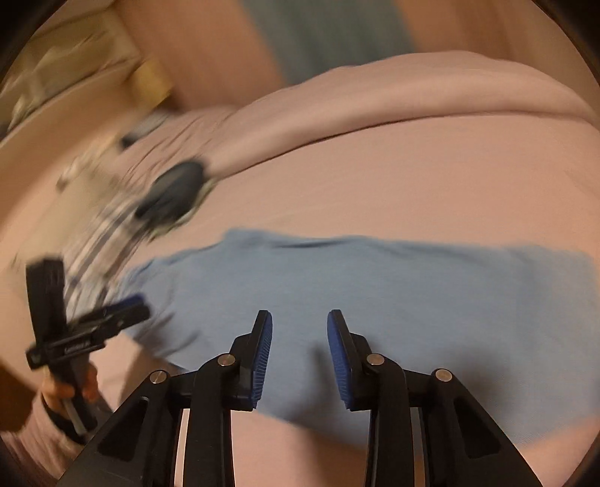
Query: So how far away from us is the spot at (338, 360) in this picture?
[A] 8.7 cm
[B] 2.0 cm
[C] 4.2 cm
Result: [A]
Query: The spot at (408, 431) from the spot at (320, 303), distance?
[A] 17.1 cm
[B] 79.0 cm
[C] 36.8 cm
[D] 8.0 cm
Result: [A]
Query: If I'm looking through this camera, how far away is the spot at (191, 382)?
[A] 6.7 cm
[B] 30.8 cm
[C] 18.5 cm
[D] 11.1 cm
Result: [A]
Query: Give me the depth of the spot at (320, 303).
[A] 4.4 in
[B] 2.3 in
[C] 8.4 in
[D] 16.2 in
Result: [C]
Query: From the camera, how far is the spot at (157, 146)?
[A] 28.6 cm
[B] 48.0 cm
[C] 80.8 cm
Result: [C]
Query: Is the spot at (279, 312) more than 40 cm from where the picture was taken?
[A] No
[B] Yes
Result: [A]
